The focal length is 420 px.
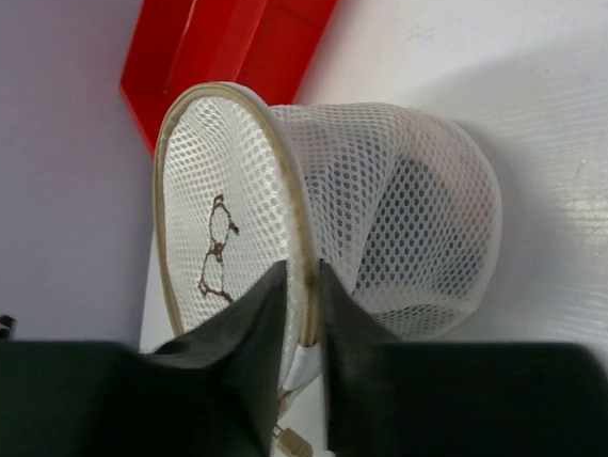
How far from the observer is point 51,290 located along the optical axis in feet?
2.23

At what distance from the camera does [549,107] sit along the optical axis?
23.8 centimetres

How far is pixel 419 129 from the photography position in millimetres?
214

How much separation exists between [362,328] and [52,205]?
728 millimetres

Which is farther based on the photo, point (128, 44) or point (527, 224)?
point (128, 44)

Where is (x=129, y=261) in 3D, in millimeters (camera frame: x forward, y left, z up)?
(753, 309, -57)

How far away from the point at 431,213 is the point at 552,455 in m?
0.18

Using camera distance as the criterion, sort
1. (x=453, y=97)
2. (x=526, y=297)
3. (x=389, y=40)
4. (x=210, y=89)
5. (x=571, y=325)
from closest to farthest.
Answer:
(x=210, y=89) < (x=571, y=325) < (x=526, y=297) < (x=453, y=97) < (x=389, y=40)

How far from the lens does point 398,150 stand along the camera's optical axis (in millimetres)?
196

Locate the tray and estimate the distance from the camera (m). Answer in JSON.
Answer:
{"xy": [234, 31], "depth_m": 0.583}

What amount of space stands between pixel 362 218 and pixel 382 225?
0.056 feet

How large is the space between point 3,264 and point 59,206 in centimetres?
11.5

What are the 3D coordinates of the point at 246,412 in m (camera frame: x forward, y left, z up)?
(0.070, 0.009, -0.030)

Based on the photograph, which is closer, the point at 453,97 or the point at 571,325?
the point at 571,325

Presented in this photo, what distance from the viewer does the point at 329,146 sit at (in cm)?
17.8

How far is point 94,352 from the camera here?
35 millimetres

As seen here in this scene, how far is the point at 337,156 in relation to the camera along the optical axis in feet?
0.58

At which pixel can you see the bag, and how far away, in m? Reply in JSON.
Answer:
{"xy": [394, 214], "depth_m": 0.195}

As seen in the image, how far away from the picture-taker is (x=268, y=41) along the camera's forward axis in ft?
1.26
